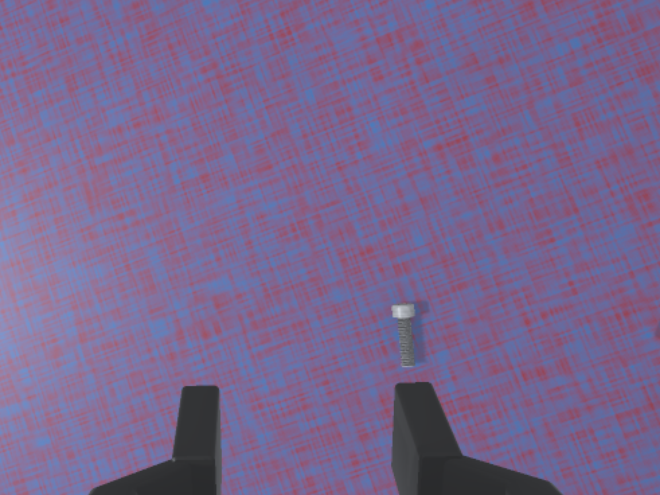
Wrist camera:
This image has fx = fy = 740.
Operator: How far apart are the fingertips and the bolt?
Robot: ~141 mm
